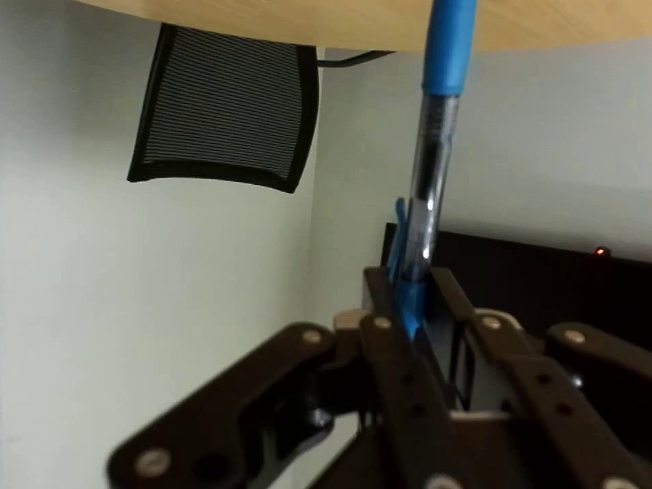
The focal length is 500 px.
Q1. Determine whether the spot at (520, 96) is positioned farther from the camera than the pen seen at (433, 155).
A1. Yes.

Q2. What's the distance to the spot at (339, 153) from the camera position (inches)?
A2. 78.2 inches.

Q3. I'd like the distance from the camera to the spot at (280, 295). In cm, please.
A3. 208.0 centimetres.

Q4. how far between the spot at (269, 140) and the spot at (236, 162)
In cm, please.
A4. 10.8 centimetres.

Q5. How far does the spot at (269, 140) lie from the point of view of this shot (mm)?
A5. 1226 millimetres.

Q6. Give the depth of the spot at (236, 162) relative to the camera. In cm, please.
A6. 117.9 centimetres.

